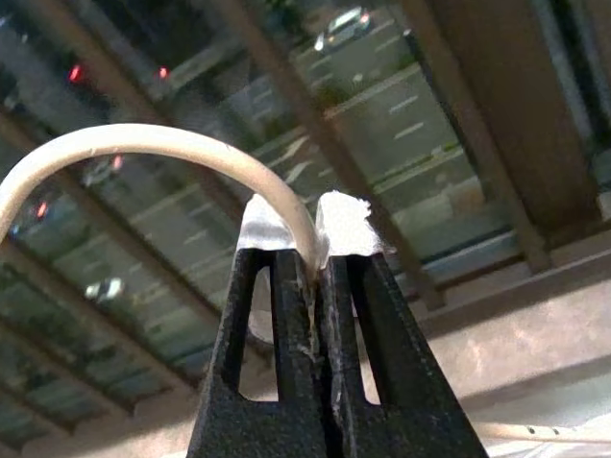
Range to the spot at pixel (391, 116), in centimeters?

63.5 cm

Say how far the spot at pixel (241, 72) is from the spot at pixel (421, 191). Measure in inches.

9.6 in

